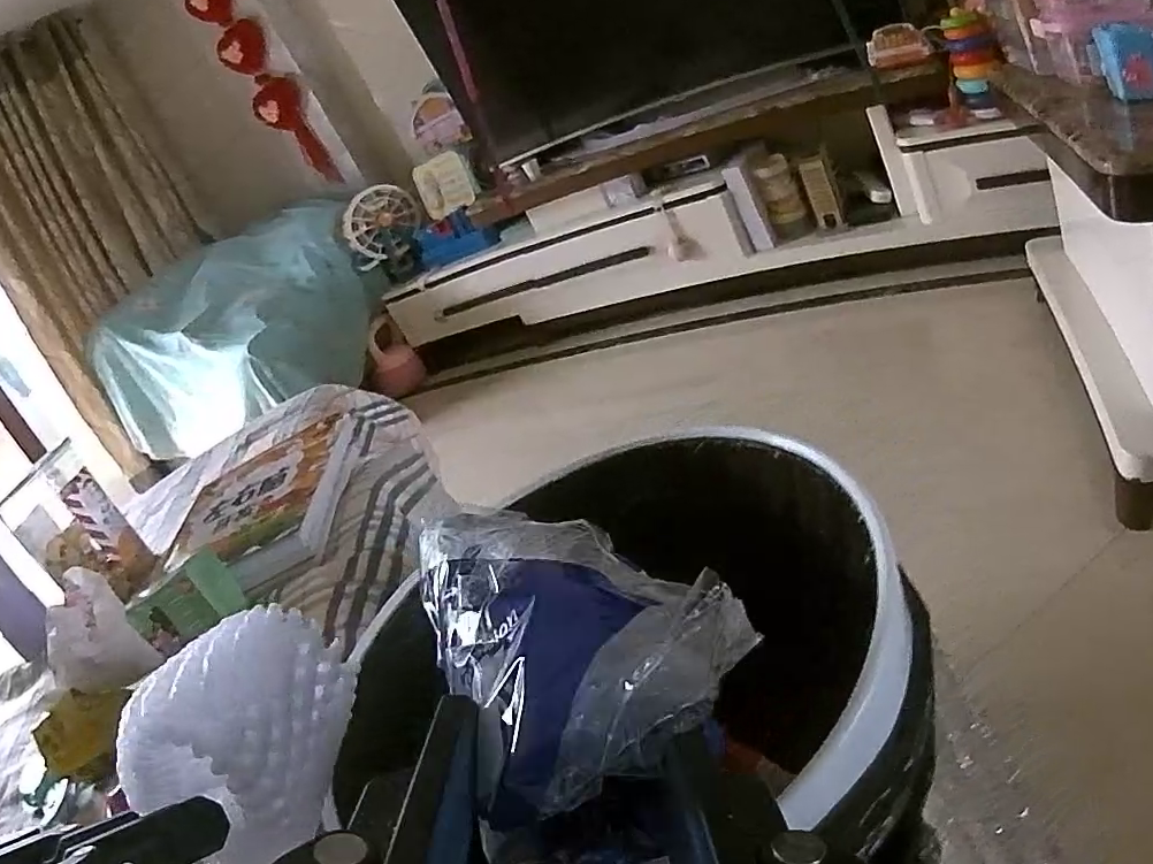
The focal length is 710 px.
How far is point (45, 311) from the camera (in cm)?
181.3
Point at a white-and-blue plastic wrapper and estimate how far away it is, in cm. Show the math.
Position in the image: (586, 659)
Opposite edges: (450, 692), (720, 681)
Size in pixels = √((720 - 450)² + (692 - 681)²) = 270 px
Physical size ≈ 4.6 cm
Distance from the camera = focal length · physical size / size in pixels = 710 · 4.6 / 270 = 12.1 cm
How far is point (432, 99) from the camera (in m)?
1.76
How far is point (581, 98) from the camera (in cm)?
156.2
